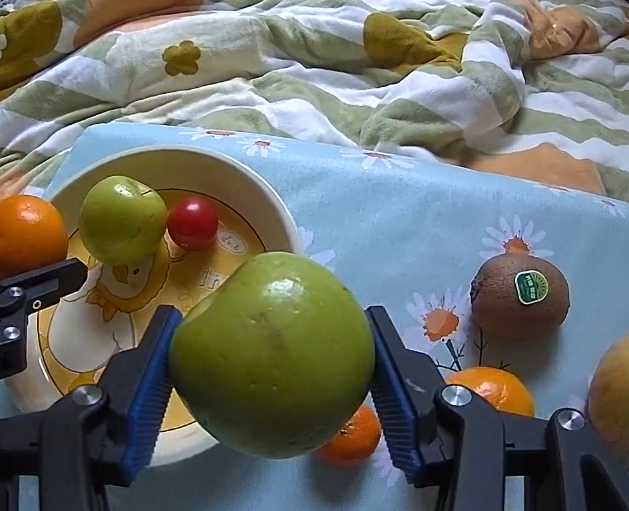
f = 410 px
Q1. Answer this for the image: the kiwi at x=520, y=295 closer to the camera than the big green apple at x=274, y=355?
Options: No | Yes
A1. No

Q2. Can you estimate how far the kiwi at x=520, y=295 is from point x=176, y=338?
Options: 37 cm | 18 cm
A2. 18 cm

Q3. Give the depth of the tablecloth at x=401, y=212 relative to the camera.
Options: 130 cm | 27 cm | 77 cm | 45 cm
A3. 27 cm

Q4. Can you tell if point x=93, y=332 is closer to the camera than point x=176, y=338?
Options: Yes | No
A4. No

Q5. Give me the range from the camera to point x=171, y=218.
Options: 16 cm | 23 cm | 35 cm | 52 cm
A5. 23 cm

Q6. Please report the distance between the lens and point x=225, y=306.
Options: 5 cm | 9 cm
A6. 9 cm

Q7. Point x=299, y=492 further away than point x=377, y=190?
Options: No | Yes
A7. No

